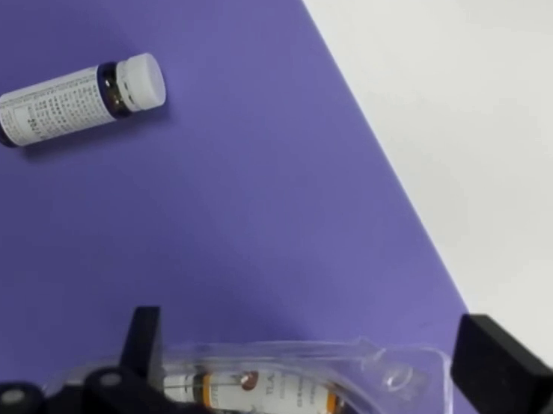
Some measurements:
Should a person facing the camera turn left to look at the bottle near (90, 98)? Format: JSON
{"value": "no"}
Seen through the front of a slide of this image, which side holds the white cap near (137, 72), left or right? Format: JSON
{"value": "left"}
